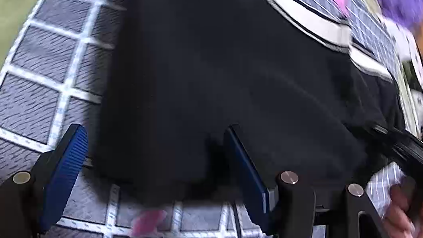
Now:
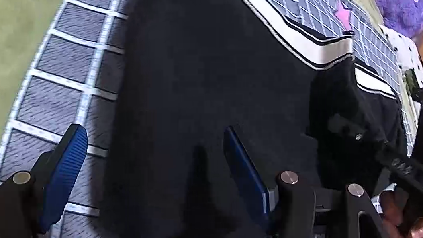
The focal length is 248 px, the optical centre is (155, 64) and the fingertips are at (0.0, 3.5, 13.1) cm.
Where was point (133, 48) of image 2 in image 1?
[130, 7]
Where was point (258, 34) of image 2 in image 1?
[254, 1]
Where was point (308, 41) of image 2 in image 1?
[306, 12]
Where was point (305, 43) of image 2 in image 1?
[303, 14]
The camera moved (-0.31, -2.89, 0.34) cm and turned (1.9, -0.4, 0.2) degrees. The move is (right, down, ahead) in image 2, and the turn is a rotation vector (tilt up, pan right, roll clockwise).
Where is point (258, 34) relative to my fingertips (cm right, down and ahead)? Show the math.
Match in image 1: (254, 1)
Lens distortion: too large to triangulate
Estimated depth ~ 21.1 cm
Right of the camera ~ 9.4 cm
Down from the camera ~ -2.8 cm
Offset = (right, down, depth) - fingertips = (9.4, -2.8, 21.1) - (0.0, 3.5, 13.1) = (9.4, -6.3, 8.0) cm
If I closed now, would that point be between the fingertips? no
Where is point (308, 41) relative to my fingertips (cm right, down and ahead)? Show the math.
Match in image 1: (306, 12)
Lens distortion: too large to triangulate
Estimated depth ~ 25.0 cm
Right of the camera ~ 17.9 cm
Down from the camera ~ -2.8 cm
Offset = (right, down, depth) - fingertips = (17.9, -2.8, 25.0) - (0.0, 3.5, 13.1) = (17.9, -6.3, 11.9) cm
If I closed now, would that point be between the fingertips? no
